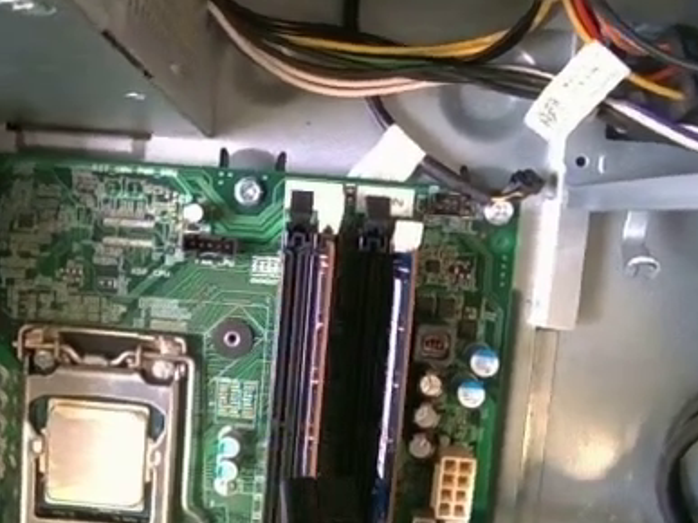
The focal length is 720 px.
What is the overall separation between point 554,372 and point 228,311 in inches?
4.18

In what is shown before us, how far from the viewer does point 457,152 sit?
22.1 centimetres

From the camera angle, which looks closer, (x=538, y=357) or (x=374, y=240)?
(x=374, y=240)

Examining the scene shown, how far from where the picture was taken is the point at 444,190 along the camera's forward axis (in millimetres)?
212

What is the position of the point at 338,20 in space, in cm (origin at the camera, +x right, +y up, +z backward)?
(-0.4, 7.1, -21.4)

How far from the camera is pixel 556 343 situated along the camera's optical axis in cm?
23.5

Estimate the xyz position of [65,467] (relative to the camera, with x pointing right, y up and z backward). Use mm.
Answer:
(-84, -62, -202)

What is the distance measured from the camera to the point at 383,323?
19.5 centimetres

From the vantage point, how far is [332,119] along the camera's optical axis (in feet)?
0.709

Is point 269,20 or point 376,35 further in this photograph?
point 376,35

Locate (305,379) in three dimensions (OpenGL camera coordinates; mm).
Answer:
(-13, -34, -203)

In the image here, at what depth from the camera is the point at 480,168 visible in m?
0.222

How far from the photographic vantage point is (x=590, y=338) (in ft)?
0.773

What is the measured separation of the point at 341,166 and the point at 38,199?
0.297 ft

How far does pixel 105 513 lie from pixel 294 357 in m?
0.075

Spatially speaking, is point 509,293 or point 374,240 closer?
point 374,240

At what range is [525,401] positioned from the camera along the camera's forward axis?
0.231 meters

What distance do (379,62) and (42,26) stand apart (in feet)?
0.435

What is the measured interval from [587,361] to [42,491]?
0.573 ft

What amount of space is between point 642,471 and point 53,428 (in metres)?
0.187

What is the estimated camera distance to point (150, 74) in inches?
4.72
